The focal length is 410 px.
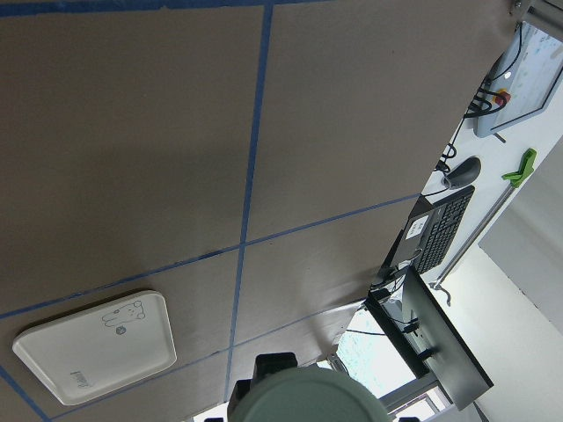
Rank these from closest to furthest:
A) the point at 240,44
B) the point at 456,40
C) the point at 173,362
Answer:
1. the point at 240,44
2. the point at 456,40
3. the point at 173,362

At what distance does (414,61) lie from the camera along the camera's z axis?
21.83 inches

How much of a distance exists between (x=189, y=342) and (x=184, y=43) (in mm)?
643

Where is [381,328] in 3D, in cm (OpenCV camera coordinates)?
(29.9, 34.7, 122.3)

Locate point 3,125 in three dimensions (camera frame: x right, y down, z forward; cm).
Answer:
(-25.3, -8.0, 37.1)

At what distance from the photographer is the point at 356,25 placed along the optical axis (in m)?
0.467

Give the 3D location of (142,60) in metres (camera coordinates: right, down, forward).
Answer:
(-0.131, -0.144, 0.386)

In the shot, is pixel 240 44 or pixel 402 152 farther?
pixel 402 152

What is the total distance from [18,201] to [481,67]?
0.656 metres

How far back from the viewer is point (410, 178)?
77.7 cm

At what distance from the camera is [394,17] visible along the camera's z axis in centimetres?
48.3

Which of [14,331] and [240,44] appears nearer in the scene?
[240,44]

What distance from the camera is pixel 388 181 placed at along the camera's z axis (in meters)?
0.752

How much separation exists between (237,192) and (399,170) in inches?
12.68

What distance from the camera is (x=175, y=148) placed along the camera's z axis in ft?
1.563

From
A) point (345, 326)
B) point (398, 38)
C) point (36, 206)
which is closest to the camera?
point (36, 206)

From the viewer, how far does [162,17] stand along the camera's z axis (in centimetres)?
36.6

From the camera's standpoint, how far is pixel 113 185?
47.5 cm

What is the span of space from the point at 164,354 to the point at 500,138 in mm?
941

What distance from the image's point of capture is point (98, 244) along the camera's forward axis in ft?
1.747

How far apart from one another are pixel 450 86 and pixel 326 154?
0.728 ft

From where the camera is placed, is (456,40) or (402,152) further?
(402,152)

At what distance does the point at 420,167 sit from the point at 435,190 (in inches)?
13.41
